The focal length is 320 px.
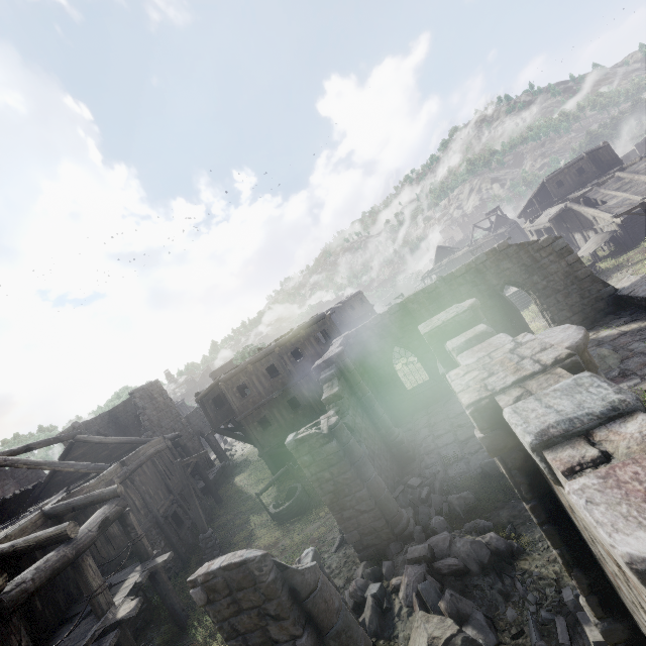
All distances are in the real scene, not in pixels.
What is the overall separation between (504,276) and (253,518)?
18.3 m

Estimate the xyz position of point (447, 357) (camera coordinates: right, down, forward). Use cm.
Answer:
(317, 89, 823)

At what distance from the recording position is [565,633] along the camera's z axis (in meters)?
5.31

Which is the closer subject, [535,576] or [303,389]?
[535,576]

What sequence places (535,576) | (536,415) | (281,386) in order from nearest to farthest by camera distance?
1. (536,415)
2. (535,576)
3. (281,386)

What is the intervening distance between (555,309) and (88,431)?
3593cm

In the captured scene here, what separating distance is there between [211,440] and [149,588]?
2136cm

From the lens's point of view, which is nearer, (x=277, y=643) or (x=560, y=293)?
(x=277, y=643)

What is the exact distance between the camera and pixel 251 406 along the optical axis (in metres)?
22.4

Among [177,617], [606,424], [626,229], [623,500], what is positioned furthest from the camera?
[626,229]

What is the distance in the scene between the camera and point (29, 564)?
960 centimetres

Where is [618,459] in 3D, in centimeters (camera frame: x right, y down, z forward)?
(193, 89, 211)

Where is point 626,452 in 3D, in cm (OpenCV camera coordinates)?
(200, 85, 212)

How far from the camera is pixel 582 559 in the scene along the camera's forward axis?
3752 mm

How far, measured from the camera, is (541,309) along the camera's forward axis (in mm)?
17141

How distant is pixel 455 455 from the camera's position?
1309 centimetres

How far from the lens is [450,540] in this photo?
26.2 ft

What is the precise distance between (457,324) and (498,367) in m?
4.09

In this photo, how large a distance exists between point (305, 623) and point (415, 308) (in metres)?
14.9

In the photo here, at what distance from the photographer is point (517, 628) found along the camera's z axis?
598cm

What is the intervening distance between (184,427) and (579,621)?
103 feet

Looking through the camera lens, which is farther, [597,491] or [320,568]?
[320,568]

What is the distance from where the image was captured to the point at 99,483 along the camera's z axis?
45.0 ft
